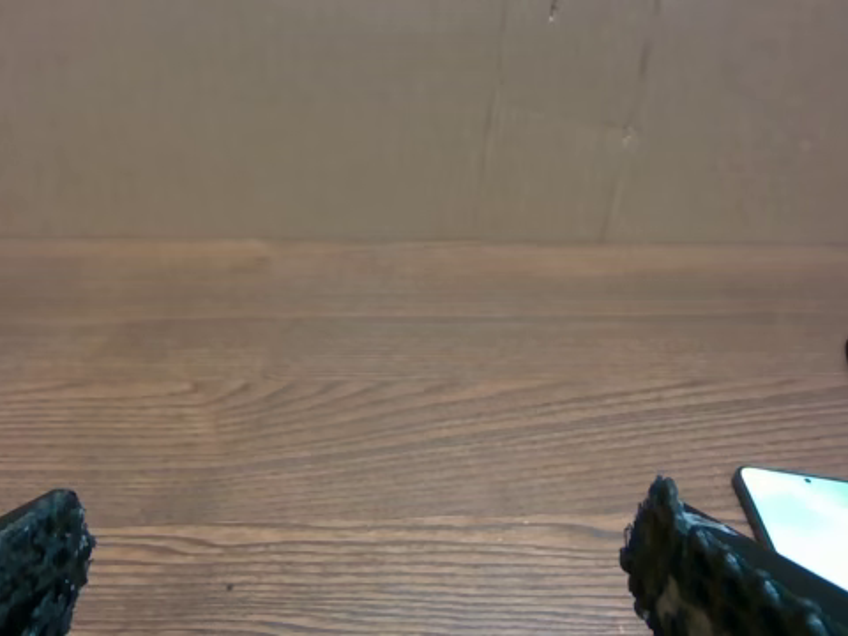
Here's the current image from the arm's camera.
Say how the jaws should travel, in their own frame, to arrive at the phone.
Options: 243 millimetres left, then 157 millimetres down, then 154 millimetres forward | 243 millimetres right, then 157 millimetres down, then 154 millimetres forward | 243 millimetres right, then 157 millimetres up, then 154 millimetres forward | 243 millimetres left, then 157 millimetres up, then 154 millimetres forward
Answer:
243 millimetres right, then 157 millimetres down, then 154 millimetres forward
